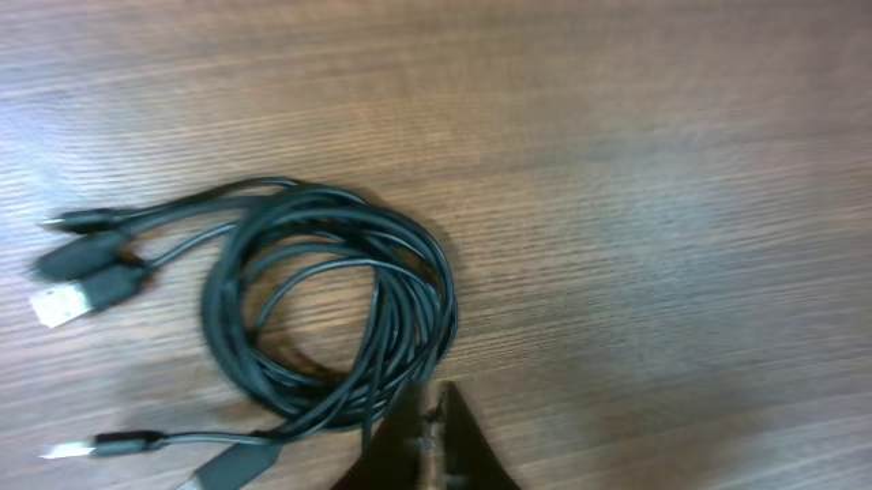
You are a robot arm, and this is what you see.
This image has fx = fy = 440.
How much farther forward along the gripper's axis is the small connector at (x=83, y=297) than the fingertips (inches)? Close to 2.6 inches.
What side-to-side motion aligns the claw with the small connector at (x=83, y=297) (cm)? Around 12.9 centimeters to the left.
